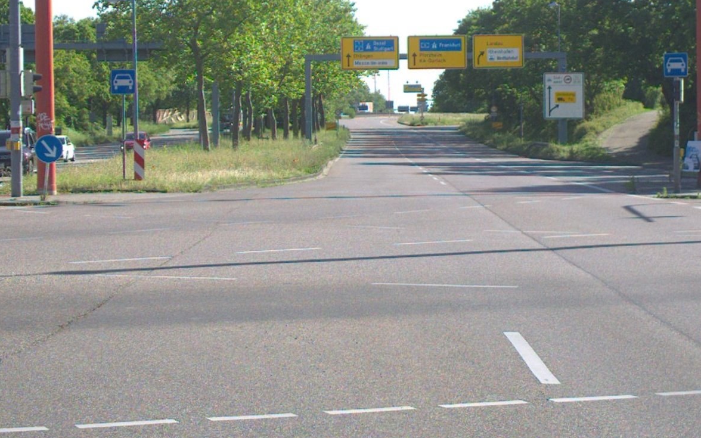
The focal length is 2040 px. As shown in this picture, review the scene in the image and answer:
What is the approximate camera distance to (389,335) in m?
15.5

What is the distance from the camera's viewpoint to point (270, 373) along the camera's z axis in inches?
515

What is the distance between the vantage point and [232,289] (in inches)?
771

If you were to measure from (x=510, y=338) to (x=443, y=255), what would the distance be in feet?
32.7

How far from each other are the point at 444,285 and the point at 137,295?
3.16 metres

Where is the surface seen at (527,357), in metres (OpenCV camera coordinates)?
(1.21, 0.94, 14.03)

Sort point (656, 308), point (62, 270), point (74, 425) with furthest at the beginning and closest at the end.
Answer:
point (62, 270), point (656, 308), point (74, 425)

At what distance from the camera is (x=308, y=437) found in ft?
34.7

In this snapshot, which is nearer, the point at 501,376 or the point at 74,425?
the point at 74,425

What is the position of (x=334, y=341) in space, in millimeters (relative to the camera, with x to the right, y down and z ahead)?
(-120, 898, 15059)

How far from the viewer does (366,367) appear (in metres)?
13.5

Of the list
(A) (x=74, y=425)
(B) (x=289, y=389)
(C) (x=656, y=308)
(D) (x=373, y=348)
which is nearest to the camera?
(A) (x=74, y=425)

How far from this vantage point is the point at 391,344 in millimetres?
14789

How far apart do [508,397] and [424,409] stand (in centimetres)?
67

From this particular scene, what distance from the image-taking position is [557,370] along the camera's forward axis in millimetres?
13274

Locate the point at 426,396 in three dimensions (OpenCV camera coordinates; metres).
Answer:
(0.45, 1.04, 12.09)

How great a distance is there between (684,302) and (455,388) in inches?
262

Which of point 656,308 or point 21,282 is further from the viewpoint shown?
point 21,282

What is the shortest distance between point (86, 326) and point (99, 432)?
531cm

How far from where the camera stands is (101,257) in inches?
959

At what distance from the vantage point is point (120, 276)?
69.6ft

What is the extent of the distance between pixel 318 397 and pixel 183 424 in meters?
1.33

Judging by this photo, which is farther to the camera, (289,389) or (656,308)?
(656,308)
